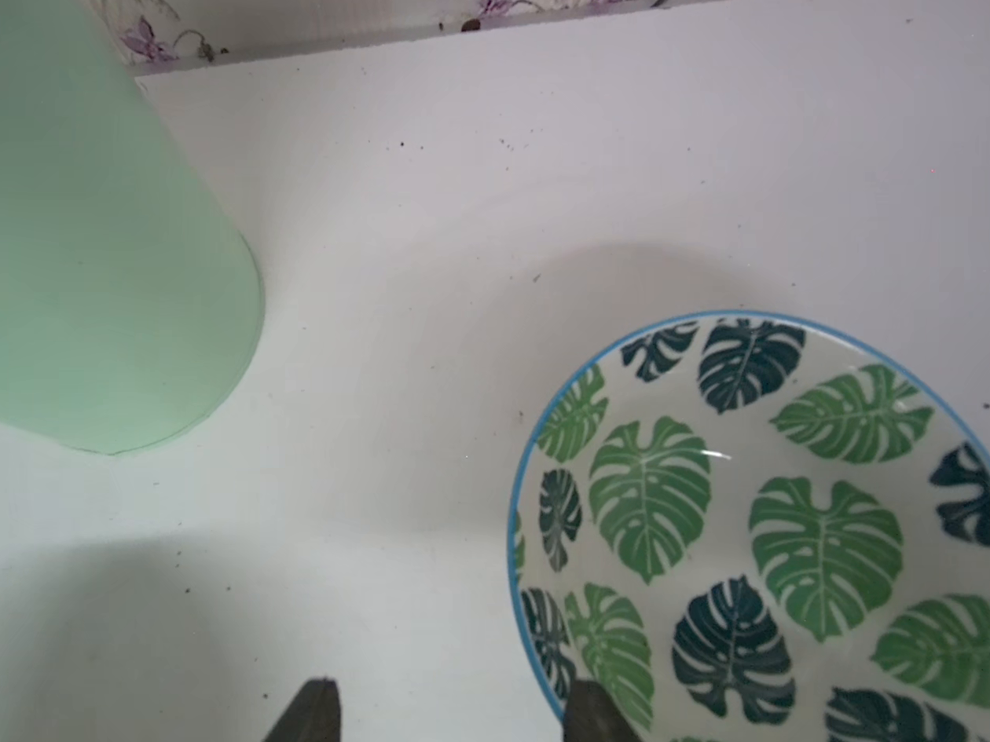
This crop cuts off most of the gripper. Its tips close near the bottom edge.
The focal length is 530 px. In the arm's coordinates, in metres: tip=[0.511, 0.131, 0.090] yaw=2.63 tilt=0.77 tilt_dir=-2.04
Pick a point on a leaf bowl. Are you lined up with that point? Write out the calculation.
Leaf bowl: pixel (774, 563)
Going straight down, the gripper lands at: (454, 654)
Gap right in the image ≈ 0.106 m
Gap up in the image ≈ 0.027 m
Image right, in the arm's axes = (cos(yaw), sin(yaw)) = (cos(2.63), sin(2.63)) = (-0.872, 0.490)
Image up, in the arm's axes = (-sin(yaw), cos(yaw)) = (-0.490, -0.872)
Move = gap right × image right + gap up × image up = 0.106 × (-0.872, 0.490) + 0.027 × (-0.490, -0.872) = (-0.106, 0.028) m
Goal = tip + move = (0.511, 0.131) + (-0.106, 0.028) = (0.405, 0.159) m
Length of the move = √((-0.106)² + 0.028²) = 0.110 m
Lined up (within 0.02 m)? 0.110 ≥ 0.02, so no
